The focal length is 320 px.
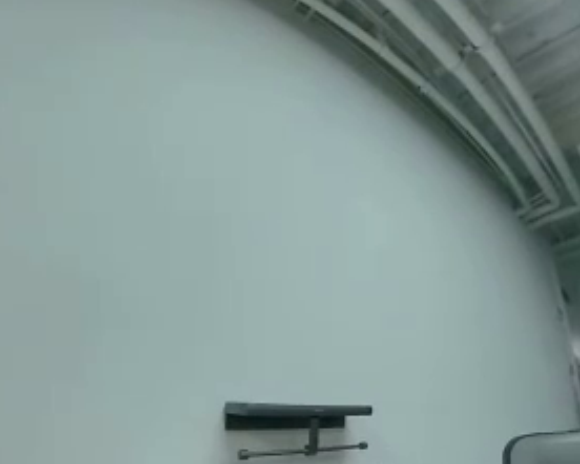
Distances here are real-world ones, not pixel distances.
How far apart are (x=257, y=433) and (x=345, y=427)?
216mm

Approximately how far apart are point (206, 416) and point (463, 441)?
2.732 ft

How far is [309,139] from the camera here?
3.320ft

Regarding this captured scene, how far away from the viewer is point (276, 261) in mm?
735

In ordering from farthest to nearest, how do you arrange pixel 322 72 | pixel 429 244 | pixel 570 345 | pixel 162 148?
1. pixel 570 345
2. pixel 322 72
3. pixel 429 244
4. pixel 162 148

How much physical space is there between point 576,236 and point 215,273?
3636 millimetres

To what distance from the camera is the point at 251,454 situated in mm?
436

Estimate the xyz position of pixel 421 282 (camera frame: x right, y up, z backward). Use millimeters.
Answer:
(439, -161, -1003)

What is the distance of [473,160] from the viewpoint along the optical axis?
6.444 feet

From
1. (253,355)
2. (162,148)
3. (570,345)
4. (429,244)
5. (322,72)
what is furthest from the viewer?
(570,345)

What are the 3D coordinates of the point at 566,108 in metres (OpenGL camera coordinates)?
(1.771, 0.980, -1.661)

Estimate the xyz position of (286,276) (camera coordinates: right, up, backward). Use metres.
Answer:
(-0.009, -0.099, -0.731)

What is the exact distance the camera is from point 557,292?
7.073 feet

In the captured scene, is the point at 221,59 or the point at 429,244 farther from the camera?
the point at 429,244

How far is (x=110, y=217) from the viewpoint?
0.59m

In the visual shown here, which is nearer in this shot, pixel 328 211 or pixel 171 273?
pixel 171 273

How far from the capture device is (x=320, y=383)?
641 millimetres

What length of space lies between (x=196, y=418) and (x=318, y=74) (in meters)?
1.20

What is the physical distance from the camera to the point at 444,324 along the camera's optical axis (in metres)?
0.98

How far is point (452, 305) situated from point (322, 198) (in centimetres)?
64.0

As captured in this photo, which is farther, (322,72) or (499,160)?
(499,160)

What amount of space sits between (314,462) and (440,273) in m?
0.84

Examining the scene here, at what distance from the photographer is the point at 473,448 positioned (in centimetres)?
78.0
